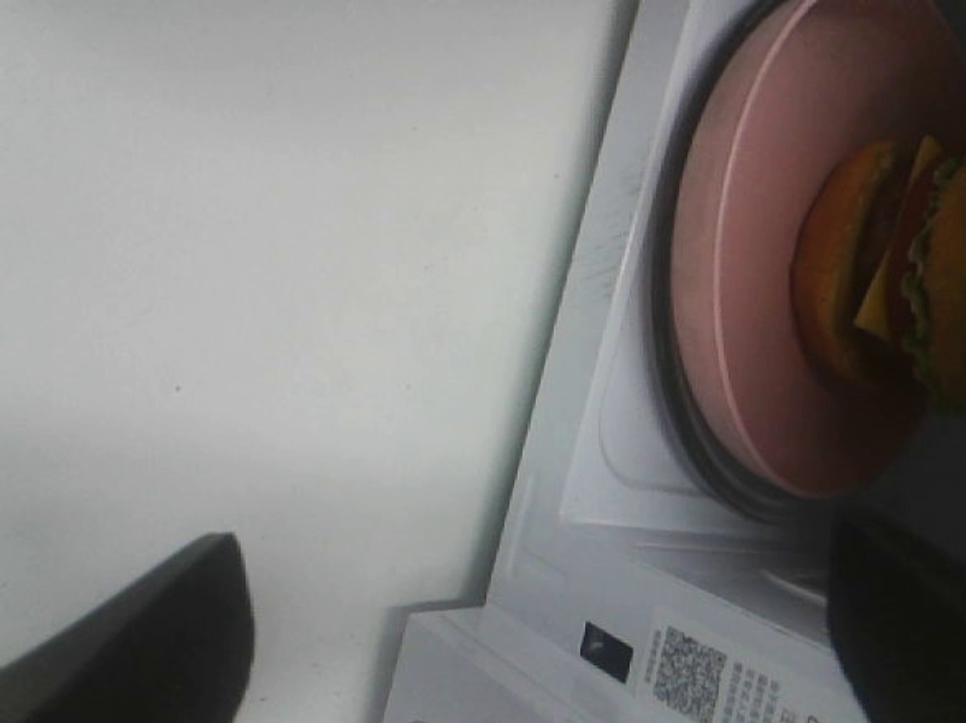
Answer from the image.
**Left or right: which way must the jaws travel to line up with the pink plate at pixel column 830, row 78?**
Right.

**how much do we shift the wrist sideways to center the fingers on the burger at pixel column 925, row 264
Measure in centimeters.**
14.0 centimeters to the right.

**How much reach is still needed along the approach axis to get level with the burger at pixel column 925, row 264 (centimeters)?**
17.4 centimeters.

